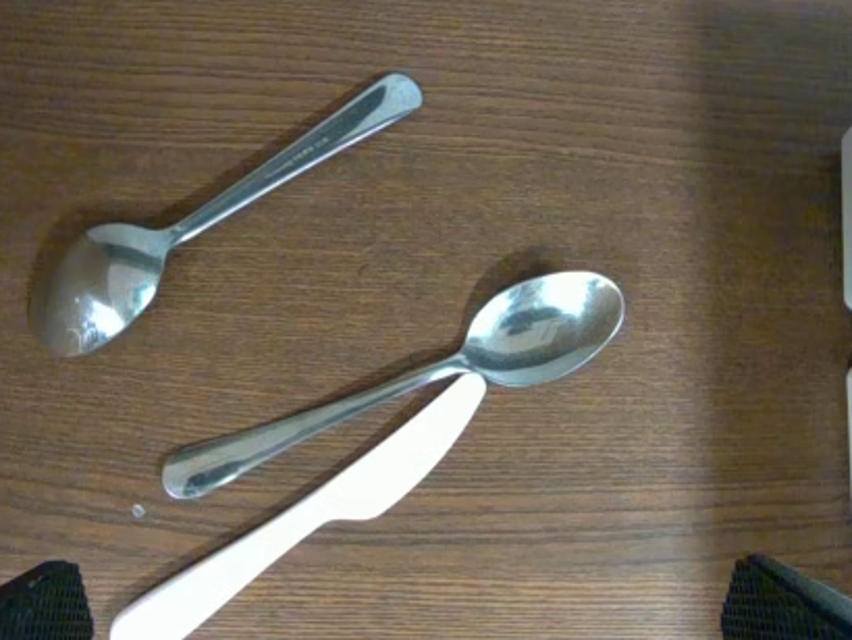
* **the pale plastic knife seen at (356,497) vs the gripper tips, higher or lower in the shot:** higher
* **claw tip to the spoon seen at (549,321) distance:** 0.20 m
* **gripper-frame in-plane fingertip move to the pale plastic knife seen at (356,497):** left 0.02 m, then down 0.10 m
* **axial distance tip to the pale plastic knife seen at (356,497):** 0.15 m
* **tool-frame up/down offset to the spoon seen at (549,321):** down 0.04 m
